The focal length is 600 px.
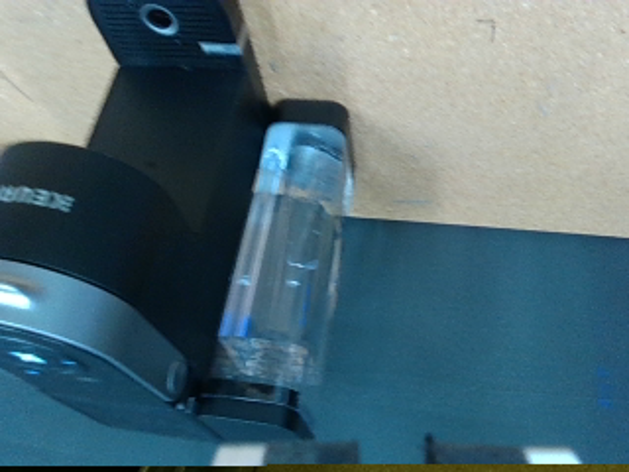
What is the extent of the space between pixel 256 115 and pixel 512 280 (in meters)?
0.356

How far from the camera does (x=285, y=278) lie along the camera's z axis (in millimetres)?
514

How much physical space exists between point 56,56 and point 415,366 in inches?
19.22

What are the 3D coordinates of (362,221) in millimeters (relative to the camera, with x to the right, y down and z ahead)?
(48, -17, 757)

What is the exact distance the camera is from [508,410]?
63.4cm

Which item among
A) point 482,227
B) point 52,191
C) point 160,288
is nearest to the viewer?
point 52,191

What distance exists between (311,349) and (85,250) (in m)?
0.224

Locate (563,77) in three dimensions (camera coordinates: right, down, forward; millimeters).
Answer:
(200, -132, 507)

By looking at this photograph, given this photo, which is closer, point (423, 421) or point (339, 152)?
point (339, 152)

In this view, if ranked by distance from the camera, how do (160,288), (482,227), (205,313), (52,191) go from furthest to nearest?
(482,227)
(205,313)
(160,288)
(52,191)

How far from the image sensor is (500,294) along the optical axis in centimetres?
69.4

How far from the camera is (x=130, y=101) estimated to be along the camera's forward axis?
514 mm

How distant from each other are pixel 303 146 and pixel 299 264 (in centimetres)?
12.2

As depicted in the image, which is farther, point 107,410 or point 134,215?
point 107,410

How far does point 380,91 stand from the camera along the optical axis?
1.824ft

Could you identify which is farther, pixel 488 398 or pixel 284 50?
pixel 488 398

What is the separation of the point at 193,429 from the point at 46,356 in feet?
0.577

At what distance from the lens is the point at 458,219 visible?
72.5 centimetres

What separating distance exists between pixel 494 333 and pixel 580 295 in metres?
0.108

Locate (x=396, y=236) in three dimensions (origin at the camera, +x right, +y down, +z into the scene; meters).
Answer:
(0.088, 0.003, 0.742)

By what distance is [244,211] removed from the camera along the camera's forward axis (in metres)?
0.535

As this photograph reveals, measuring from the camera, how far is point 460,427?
2.069ft

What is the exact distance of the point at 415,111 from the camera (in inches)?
22.49
